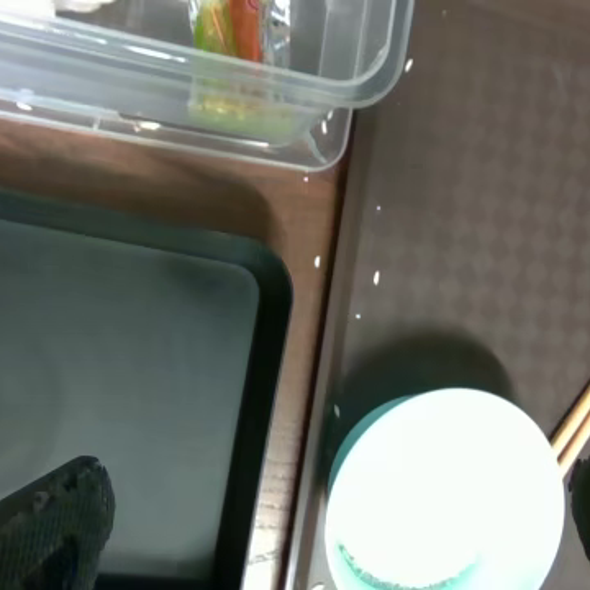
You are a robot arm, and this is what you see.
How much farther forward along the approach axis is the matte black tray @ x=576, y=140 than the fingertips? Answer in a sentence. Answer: Ignoring sideways offset, the matte black tray @ x=576, y=140 is ahead of the fingertips along the gripper's pointing direction by 256 mm.
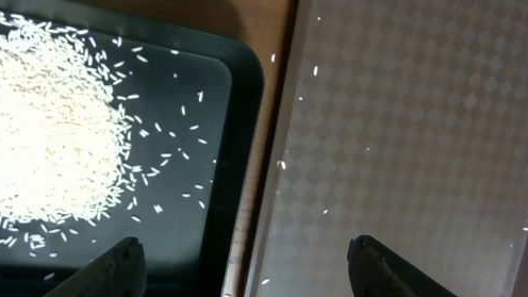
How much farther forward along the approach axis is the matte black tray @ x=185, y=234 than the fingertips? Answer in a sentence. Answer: Ignoring sideways offset, the matte black tray @ x=185, y=234 is ahead of the fingertips along the gripper's pointing direction by 119 mm.
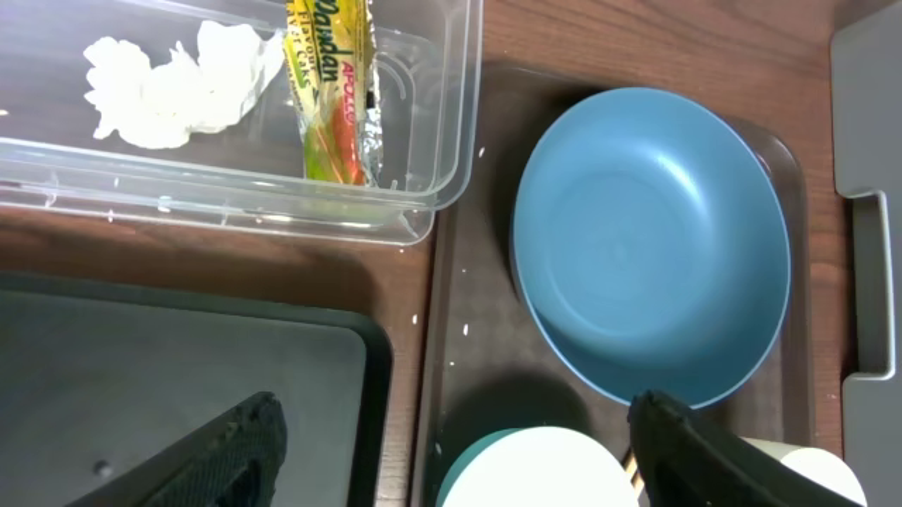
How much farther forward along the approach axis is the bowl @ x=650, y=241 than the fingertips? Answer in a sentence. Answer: Ignoring sideways offset, the bowl @ x=650, y=241 is ahead of the fingertips along the gripper's pointing direction by 234 mm.
